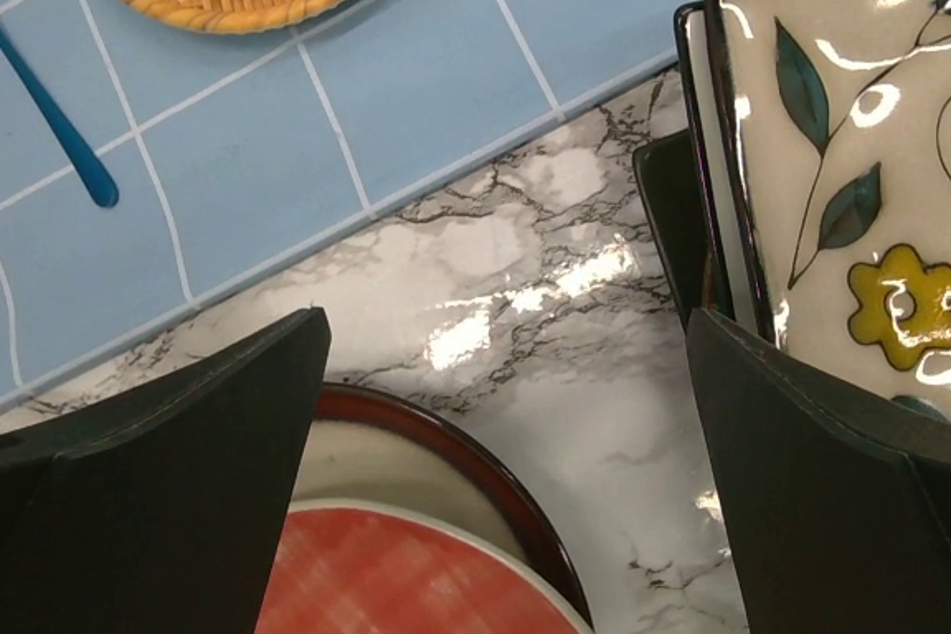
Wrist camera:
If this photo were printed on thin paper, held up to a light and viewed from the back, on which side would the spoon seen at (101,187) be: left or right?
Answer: right
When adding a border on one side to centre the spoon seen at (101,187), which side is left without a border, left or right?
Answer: right
